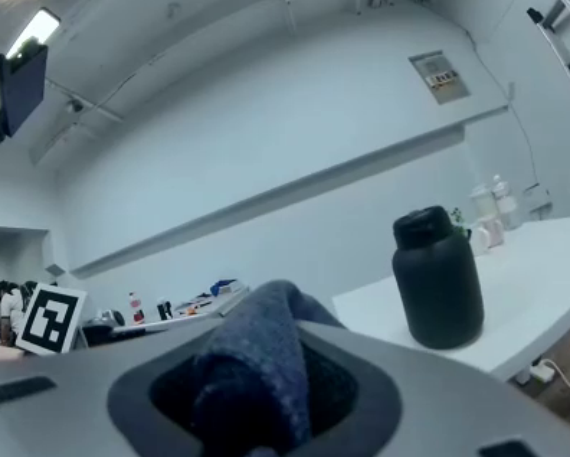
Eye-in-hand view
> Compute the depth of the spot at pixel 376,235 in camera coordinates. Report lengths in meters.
About 1.784m.
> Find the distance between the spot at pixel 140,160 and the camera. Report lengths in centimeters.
About 201.3cm.
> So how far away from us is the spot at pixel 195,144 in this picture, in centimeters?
About 191.3cm.
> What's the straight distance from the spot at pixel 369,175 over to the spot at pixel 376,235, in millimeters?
About 516mm.
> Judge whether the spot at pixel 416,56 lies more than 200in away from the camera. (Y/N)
N.
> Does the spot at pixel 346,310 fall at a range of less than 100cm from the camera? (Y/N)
Y.
